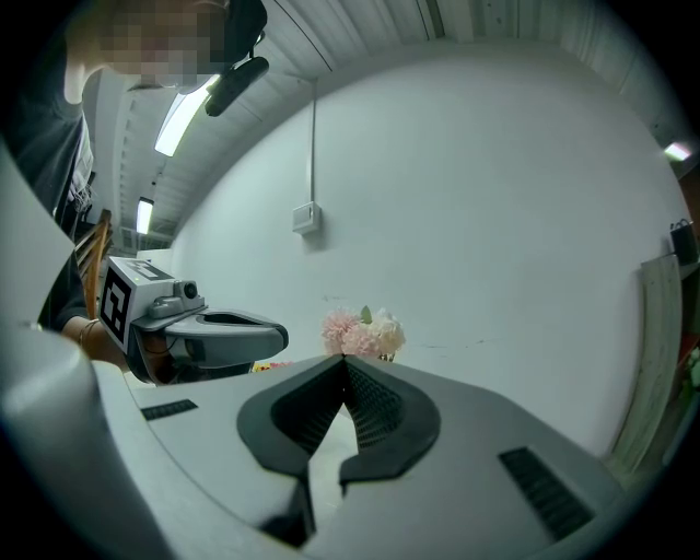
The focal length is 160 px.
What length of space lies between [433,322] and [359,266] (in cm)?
23.1

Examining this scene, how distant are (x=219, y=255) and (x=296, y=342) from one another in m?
0.799

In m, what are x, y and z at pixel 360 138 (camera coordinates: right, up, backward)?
(0.038, 0.485, -0.472)

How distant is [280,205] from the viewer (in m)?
0.611

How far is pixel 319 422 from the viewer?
79 millimetres

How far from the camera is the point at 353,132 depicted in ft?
1.593

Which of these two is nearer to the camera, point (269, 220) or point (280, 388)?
point (280, 388)

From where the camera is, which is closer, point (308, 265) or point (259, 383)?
point (259, 383)

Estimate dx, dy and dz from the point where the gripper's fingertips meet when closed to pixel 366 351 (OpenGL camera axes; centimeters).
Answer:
(2.5, -2.5, -5.8)

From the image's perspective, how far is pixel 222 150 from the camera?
1065 millimetres

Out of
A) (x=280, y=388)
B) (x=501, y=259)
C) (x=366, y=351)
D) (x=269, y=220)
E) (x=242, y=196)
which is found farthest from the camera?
(x=242, y=196)

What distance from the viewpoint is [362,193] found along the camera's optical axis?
1.480 ft

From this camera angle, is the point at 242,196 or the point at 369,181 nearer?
the point at 369,181

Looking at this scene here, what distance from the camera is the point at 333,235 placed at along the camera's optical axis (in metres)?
0.482

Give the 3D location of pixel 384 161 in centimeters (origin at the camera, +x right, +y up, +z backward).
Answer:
(10.5, 35.0, -42.9)

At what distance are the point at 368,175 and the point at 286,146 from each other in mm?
547

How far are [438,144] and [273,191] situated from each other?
652mm

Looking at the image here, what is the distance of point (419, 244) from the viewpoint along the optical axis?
375mm

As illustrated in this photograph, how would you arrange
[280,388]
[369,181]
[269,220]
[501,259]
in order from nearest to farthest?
1. [280,388]
2. [501,259]
3. [369,181]
4. [269,220]

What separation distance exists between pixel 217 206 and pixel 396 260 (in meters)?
1.352

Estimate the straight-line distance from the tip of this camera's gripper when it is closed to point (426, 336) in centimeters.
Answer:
31.7

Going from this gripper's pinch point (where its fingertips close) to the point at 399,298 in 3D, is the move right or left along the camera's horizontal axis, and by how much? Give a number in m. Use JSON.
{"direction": "right", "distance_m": 0.128}

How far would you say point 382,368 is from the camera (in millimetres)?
88

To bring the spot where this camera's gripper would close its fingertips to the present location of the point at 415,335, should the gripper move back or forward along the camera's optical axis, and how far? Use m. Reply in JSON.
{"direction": "forward", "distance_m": 0.255}

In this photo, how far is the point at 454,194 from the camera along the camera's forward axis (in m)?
0.344

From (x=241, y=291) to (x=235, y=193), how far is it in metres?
0.647

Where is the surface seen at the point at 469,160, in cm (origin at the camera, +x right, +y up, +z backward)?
(32.2, 31.5, -32.7)
